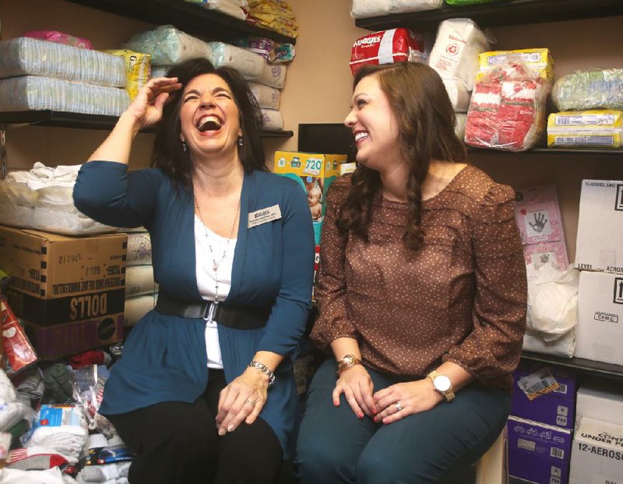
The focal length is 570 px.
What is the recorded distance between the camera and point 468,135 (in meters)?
2.11

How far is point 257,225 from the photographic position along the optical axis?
1652 millimetres

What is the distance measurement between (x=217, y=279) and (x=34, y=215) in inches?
32.3

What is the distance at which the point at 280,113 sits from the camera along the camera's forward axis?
10.3 feet

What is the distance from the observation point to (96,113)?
208 centimetres

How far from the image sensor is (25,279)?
1931 millimetres

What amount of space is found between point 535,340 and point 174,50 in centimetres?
181

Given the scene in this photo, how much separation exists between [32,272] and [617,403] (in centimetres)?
208

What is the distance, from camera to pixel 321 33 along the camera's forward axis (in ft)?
9.87

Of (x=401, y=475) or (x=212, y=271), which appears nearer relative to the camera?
(x=401, y=475)

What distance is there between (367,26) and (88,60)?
114 centimetres

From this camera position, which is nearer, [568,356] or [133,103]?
[133,103]

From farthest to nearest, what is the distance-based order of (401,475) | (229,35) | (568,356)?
1. (229,35)
2. (568,356)
3. (401,475)

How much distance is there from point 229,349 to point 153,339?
23 cm

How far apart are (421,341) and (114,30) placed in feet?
6.49

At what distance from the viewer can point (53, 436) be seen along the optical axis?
1612 millimetres

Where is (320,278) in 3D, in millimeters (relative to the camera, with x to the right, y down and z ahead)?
(27, 107, 1695)

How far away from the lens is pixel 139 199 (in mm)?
1584

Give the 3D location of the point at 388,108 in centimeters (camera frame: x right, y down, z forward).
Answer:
(20, -35, 148)

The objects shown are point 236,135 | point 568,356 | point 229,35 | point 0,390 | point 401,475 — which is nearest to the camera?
point 401,475

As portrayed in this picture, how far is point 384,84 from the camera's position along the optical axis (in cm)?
149

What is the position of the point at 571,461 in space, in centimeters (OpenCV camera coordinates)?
(93, 79, 205)

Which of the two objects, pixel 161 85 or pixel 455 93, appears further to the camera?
pixel 455 93
